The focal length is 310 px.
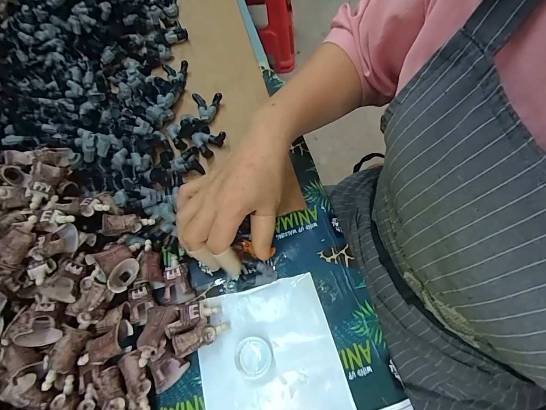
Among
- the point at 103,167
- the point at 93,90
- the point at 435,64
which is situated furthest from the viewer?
the point at 93,90

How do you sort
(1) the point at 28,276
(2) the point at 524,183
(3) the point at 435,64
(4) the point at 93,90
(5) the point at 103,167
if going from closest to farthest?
(2) the point at 524,183 < (3) the point at 435,64 < (1) the point at 28,276 < (5) the point at 103,167 < (4) the point at 93,90

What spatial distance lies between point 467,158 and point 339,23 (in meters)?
0.232

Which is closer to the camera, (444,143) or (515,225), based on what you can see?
(515,225)

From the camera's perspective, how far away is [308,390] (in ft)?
0.854

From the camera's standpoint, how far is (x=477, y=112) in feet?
0.605

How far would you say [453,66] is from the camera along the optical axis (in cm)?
19.2

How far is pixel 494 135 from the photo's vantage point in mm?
179

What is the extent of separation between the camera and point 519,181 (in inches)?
6.89

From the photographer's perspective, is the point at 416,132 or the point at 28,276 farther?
the point at 28,276

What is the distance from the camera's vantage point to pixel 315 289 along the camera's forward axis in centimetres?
29.8

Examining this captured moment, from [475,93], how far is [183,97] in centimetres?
35.2

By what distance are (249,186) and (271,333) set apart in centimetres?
13.7

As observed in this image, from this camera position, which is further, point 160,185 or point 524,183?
point 160,185

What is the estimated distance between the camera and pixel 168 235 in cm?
33.2

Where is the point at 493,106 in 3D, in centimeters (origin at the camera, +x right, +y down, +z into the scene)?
(12.6, -5.6, 17.6)

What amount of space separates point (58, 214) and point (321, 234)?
26.1 cm

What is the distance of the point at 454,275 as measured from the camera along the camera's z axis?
0.213 meters

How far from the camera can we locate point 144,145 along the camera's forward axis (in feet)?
1.188

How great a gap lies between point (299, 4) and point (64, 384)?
162.1 cm

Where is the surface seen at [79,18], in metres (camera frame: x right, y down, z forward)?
(-0.280, -0.270, 0.443)

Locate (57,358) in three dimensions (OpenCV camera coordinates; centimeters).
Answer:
(-17.8, 12.7, 25.3)

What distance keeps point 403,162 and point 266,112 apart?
0.445ft
